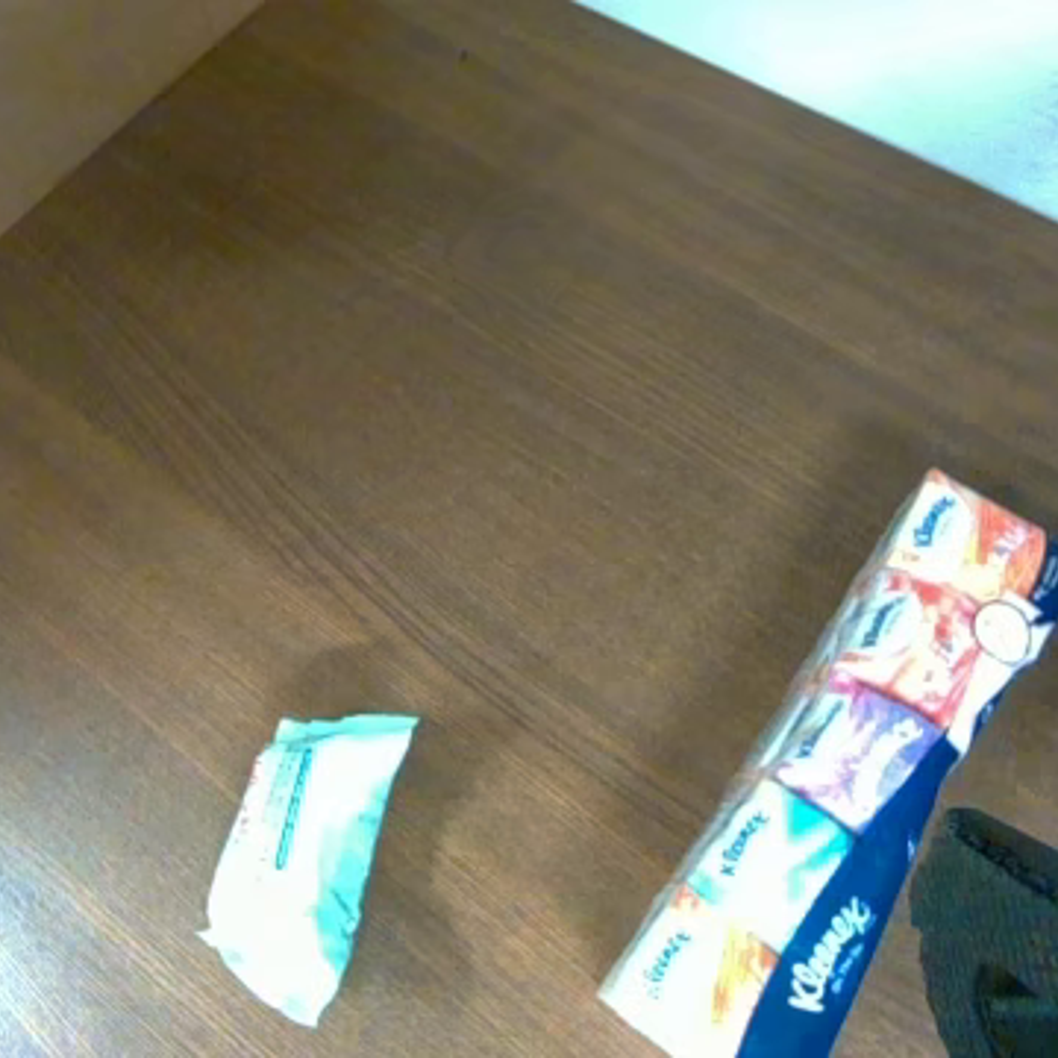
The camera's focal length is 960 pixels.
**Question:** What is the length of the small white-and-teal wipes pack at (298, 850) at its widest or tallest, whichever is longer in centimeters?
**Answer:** 11

